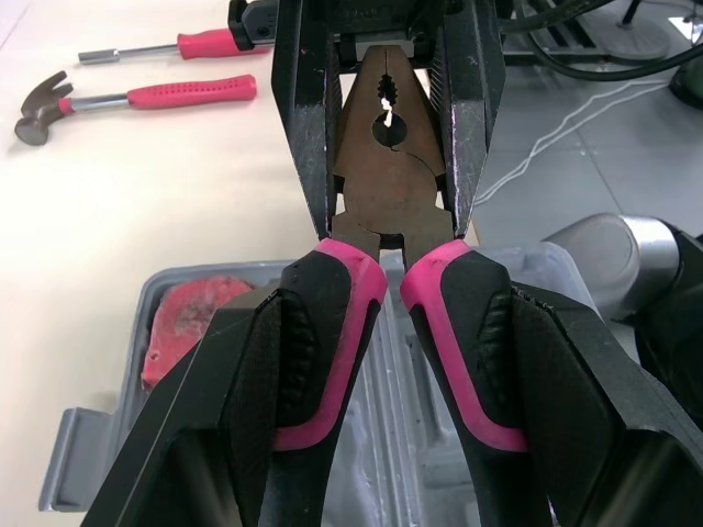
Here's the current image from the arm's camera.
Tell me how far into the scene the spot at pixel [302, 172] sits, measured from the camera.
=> Approximately 0.100m.
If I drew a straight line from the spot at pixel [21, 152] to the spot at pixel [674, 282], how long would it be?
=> They're about 0.498m apart.
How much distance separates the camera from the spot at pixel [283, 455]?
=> I'd estimate 0.079m.
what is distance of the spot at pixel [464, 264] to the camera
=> Close to 0.086m.
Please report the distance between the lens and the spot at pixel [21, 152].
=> It's 0.319m away.
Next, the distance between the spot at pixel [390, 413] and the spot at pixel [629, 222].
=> 0.252m
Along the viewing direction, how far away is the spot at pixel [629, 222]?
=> 0.325m.
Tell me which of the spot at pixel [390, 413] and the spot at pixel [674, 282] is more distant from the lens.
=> My answer is the spot at pixel [674, 282].
